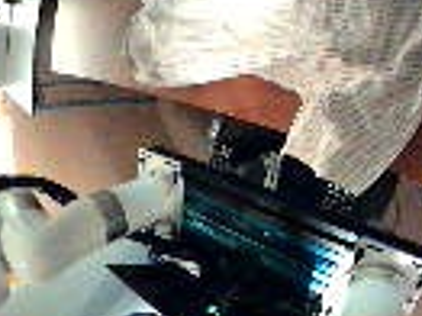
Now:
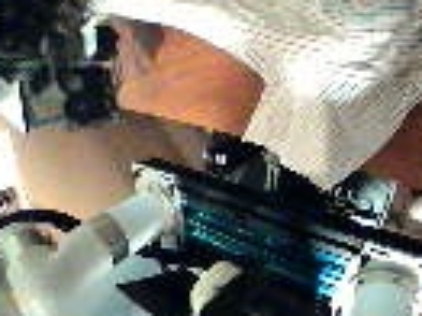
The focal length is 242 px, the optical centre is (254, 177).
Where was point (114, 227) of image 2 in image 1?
[114, 204]
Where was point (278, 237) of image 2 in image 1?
[275, 230]
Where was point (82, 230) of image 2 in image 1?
[79, 204]
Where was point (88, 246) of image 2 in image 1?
[85, 220]
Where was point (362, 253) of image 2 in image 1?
[356, 248]
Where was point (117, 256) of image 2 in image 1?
[113, 234]
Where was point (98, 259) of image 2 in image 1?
[94, 234]
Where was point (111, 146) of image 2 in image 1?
[110, 142]
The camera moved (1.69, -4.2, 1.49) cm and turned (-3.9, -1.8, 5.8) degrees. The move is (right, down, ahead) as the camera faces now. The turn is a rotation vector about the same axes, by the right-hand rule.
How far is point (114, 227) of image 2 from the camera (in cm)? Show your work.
Match in image 1: (114, 204)
Lens distortion: too large to triangulate
Estimated depth ≈ 37.6 cm
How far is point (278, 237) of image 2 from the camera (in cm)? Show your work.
Match in image 1: (275, 230)
Lens distortion: small
Without the rotation = (275, 230) rotated by (3.9, 1.8, -5.8) degrees = (287, 210)
Shift in y = 210 - 237 = -27 px
Pixels from centre = 210 - 177 = 33 px
Depth = (focal length · move down - pixels from centre · move ahead) / shift = (242 · (-4.2) - 33 · 1.49) / (-27) = (-1016.4 - 49.17) / (-27) = -1065.57 / (-27) = 39.5 cm
